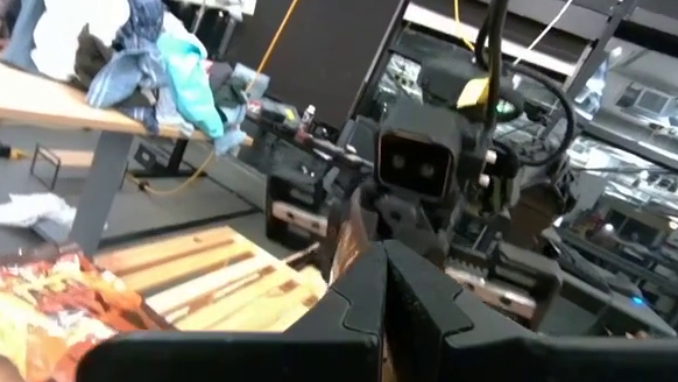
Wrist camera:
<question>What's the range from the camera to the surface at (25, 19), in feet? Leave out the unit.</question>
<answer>3.4</answer>
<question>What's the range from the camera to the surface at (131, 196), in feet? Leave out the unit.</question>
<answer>7.7</answer>
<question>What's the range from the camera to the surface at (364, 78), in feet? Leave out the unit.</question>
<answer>11.4</answer>
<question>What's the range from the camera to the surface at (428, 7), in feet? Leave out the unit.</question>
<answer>11.3</answer>
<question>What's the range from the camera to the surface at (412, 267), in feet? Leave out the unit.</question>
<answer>0.3</answer>
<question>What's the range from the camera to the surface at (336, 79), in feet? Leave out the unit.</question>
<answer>11.4</answer>
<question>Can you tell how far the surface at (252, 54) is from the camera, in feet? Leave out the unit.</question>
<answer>11.6</answer>
